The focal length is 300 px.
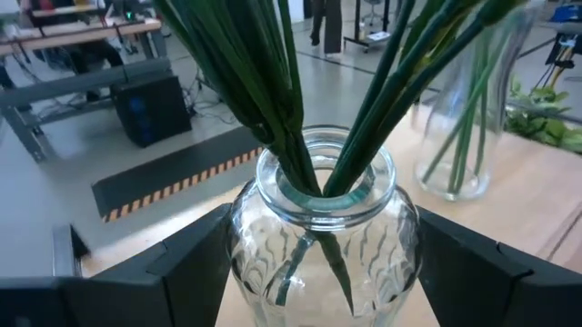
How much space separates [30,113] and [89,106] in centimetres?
38.3

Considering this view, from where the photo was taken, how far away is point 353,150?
2.76 inches

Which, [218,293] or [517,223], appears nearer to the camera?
[218,293]

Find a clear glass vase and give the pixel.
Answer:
[313, 238]

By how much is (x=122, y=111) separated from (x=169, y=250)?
239.6 centimetres

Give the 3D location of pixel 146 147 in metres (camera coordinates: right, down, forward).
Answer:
(-1.135, -0.145, 2.267)

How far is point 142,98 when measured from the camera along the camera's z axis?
7.046 feet

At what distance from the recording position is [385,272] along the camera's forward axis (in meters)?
0.075

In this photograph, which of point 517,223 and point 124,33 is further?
point 124,33

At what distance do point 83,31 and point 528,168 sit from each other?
8.554 feet

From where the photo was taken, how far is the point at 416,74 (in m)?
0.063

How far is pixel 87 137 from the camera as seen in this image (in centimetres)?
246.1

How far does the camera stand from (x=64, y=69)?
2.621 meters

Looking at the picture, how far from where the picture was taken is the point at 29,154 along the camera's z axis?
7.440ft

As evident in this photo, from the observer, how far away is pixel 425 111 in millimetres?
374

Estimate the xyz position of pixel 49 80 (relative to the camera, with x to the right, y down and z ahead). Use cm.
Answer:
(-183.7, -64.8, 219.2)

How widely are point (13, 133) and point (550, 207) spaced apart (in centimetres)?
357.0
